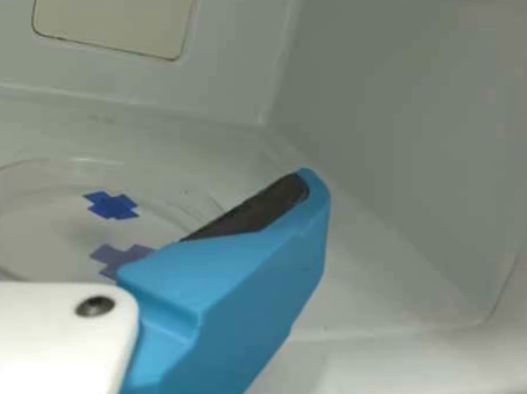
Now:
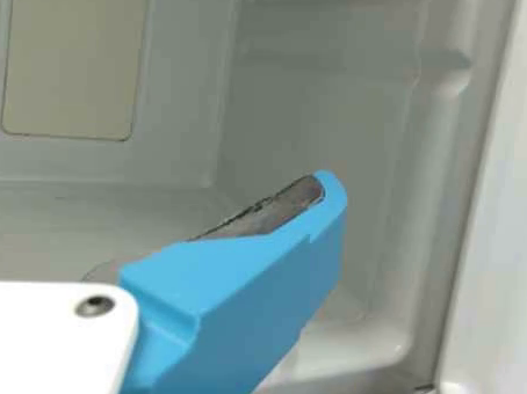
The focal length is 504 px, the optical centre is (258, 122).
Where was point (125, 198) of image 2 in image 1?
[172, 129]
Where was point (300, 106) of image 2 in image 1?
[406, 43]
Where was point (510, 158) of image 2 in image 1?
out of view
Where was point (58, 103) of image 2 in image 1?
[101, 7]
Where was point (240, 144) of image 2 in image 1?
[310, 80]
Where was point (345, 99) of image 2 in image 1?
[485, 41]
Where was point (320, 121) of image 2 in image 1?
[439, 66]
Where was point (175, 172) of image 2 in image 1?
[227, 103]
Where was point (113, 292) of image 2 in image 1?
on the gripper
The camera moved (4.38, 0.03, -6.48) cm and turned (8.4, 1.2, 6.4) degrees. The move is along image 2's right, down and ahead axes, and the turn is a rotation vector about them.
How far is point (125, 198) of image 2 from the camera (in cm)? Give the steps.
Same point in image 1: (172, 129)
Lens distortion: small
With the camera's turn undone = (172, 129) rotated by (-8.4, -1.2, -6.4) degrees = (165, 214)
Shift in x = 165 - 125 = 40 px
Pixels from centre = 165 - 258 = -93 px
Depth = (focal length · move right - pixels from centre · move ahead) / shift = (504 · 4.38 - (-93) · (-6.48)) / 40 = (2207.52 - 602.64) / 40 = 1604.88 / 40 = 40.1 cm
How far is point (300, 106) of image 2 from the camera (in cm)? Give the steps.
Same point in image 1: (406, 43)
Lens distortion: small
With the camera's turn undone = (406, 43) rotated by (-8.4, -1.2, -6.4) degrees = (387, 103)
Shift in x = 387 - 300 = 87 px
Pixels from centre = 387 - 258 = 129 px
Depth = (focal length · move right - pixels from centre · move ahead) / shift = (504 · 4.38 - 129 · (-6.48)) / 87 = (2207.52 - (-835.92)) / 87 = 3043.44 / 87 = 35.0 cm
